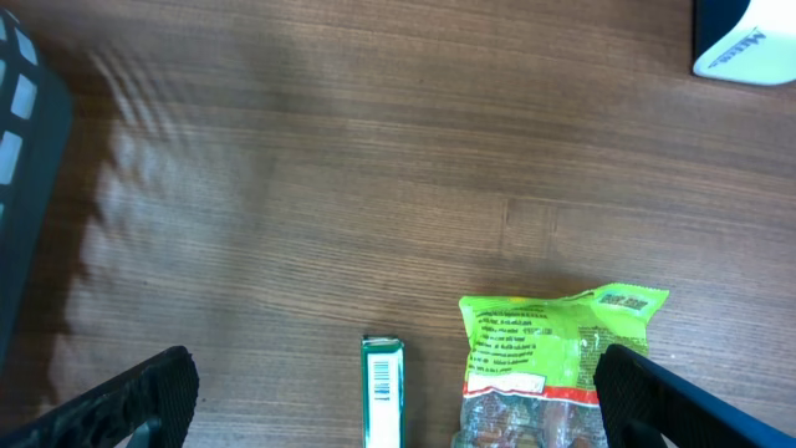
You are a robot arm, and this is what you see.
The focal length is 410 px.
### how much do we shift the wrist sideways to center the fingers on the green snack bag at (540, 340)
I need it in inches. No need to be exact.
Right by 3 inches

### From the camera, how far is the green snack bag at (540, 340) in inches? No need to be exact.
Approx. 9 inches

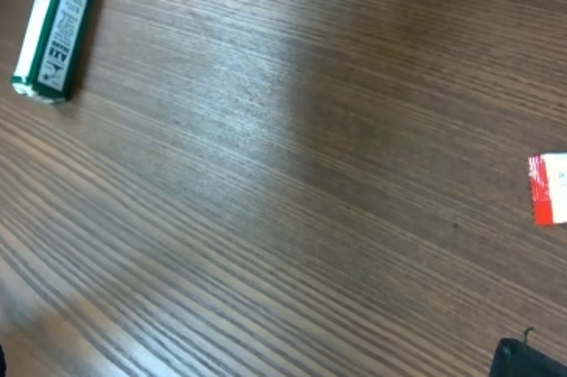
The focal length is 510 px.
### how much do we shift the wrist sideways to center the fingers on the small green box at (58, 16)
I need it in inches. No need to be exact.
Left by 6 inches

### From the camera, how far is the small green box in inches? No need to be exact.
Approx. 15 inches

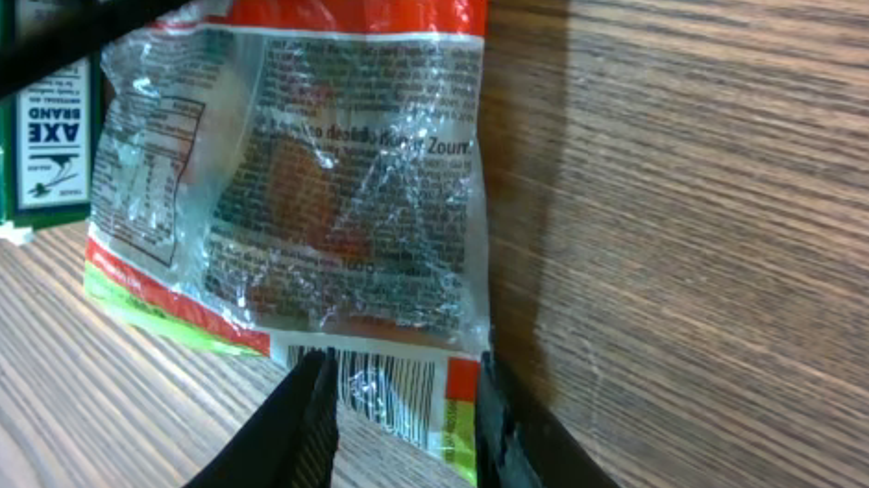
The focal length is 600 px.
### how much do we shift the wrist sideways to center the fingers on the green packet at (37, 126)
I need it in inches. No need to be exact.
Left by 5 inches

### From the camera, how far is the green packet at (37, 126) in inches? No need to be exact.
Approx. 8 inches

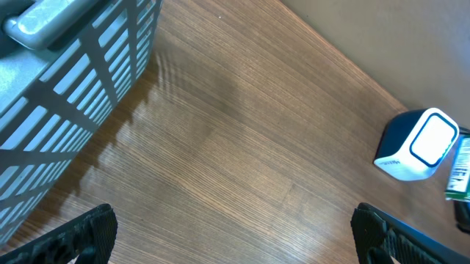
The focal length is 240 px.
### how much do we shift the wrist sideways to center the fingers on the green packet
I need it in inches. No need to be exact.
Right by 12 inches

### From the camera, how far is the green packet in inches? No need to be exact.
Approx. 12 inches

